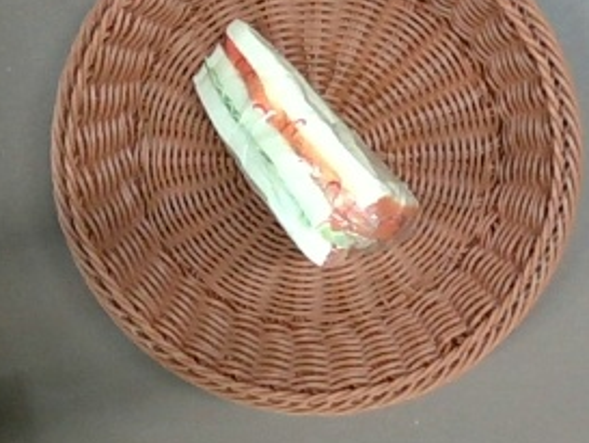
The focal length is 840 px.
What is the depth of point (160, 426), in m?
0.548
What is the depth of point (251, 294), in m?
0.517
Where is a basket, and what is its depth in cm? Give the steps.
Position in the image: (160, 288)
Edge pixels: (50, 151), (581, 151)
Size in the image = 581 − 50 = 531 px
Physical size ≈ 29.5 cm
Depth = focal length × physical size ÷ size in the image = 840 × 29.5 ÷ 531 = 46.7 cm
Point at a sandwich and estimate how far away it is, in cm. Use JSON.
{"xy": [296, 145], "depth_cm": 44.2}
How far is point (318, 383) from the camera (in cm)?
49.2
